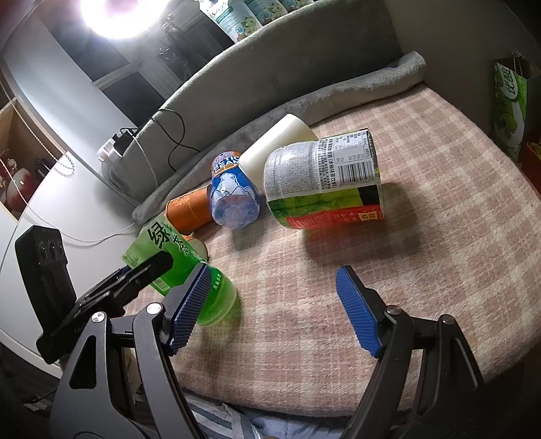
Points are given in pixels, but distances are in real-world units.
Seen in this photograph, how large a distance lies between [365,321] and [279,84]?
14.98 inches

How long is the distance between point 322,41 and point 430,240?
0.340m

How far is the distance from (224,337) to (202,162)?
35.3 centimetres

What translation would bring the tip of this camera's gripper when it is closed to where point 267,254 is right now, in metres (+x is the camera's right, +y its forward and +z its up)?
(-0.006, 0.104, -0.010)

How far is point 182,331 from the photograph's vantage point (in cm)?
7.0

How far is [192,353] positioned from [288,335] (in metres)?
0.138

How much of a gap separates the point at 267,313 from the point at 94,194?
0.679 m

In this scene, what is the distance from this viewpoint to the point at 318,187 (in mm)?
155

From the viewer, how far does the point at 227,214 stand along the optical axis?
0.256m

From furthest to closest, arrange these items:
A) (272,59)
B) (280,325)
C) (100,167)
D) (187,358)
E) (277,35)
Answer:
1. (100,167)
2. (272,59)
3. (277,35)
4. (187,358)
5. (280,325)

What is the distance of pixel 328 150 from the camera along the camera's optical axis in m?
0.152

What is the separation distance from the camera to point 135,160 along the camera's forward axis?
1.535ft

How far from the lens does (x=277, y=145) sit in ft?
0.786

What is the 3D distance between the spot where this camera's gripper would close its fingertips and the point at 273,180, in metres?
0.077

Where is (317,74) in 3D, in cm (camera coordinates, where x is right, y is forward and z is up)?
(8.1, 30.7, 24.8)

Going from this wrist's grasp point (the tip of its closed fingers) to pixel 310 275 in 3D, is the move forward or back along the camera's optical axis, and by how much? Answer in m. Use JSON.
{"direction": "forward", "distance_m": 0.057}

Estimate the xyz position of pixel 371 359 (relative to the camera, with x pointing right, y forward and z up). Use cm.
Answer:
(7.3, 11.3, -10.8)

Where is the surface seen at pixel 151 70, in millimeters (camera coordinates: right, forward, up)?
(-685, 831, 821)

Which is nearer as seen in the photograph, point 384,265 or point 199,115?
point 384,265

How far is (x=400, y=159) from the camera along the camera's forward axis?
0.648ft

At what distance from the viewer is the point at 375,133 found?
243 mm

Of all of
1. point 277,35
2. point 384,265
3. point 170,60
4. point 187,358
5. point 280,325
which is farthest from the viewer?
point 170,60

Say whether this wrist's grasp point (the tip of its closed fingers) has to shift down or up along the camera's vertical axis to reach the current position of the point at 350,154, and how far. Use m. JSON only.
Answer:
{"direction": "up", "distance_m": 0.080}

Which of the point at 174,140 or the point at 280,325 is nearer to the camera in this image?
the point at 280,325

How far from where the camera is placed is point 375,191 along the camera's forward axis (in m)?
0.135

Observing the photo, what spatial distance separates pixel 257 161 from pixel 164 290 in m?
0.179

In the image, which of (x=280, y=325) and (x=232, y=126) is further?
(x=232, y=126)
